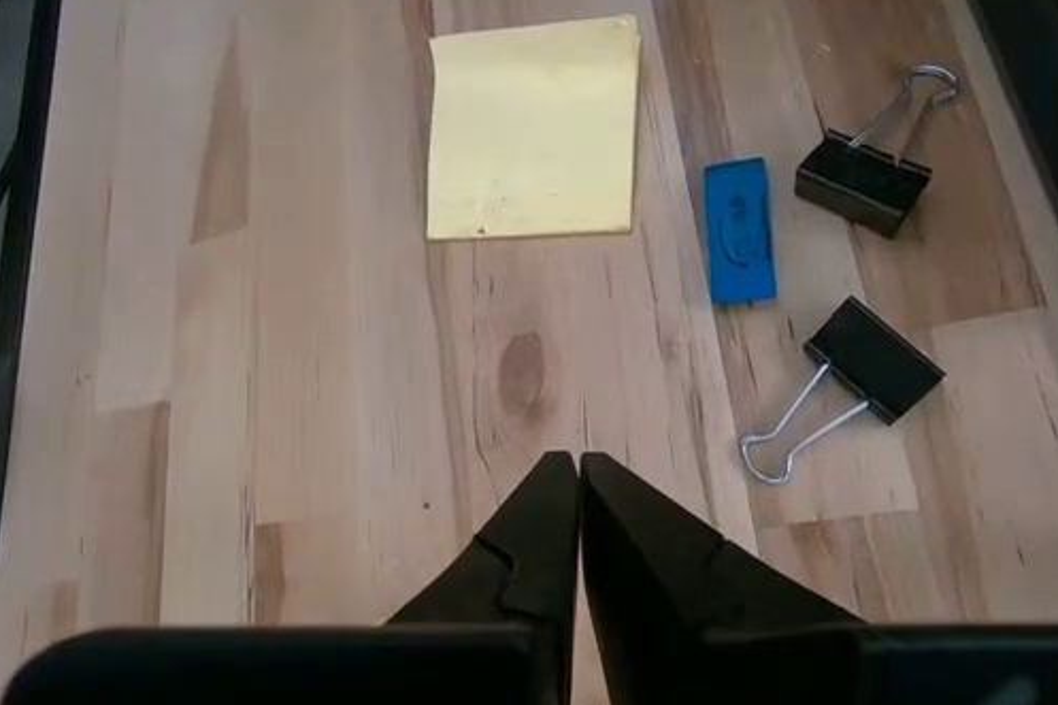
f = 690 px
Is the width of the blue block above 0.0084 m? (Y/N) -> Y
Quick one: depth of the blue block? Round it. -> About 0.21 m from the camera.
